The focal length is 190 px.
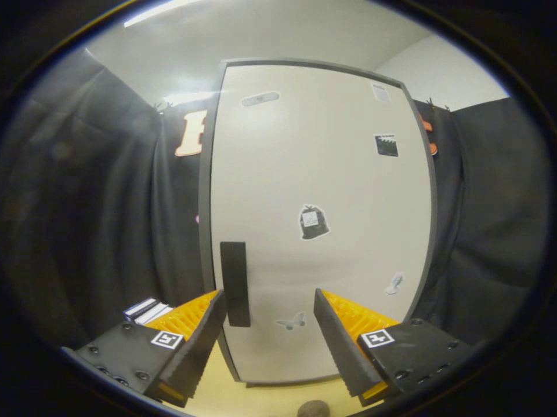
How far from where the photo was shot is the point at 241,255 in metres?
0.205

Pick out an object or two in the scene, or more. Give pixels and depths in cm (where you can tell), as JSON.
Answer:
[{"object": "floor", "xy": [248, 399]}, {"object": "shoe cabinet", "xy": [317, 174], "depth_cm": 22.2}, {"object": "black vertical handle", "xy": [235, 284], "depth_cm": 20.4}]

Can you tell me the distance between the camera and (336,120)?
0.223 meters

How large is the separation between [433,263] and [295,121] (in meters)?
0.903

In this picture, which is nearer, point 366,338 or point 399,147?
point 366,338

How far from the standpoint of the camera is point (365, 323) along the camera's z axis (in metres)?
0.080

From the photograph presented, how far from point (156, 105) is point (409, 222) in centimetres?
120.6

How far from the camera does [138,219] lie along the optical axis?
69.6 centimetres

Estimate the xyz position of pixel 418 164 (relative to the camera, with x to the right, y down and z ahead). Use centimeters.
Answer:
(21.4, -8.0, 22.8)

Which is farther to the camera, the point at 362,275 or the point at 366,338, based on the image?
the point at 362,275

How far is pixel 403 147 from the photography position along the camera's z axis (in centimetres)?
22.7

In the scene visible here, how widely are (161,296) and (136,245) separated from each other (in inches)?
12.71

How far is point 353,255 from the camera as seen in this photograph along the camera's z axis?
0.226m

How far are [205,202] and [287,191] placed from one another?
0.098 m

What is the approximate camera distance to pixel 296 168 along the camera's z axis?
221 mm

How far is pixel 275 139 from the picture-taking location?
0.220 meters

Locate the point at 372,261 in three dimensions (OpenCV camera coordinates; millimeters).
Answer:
(128, 82, 228)
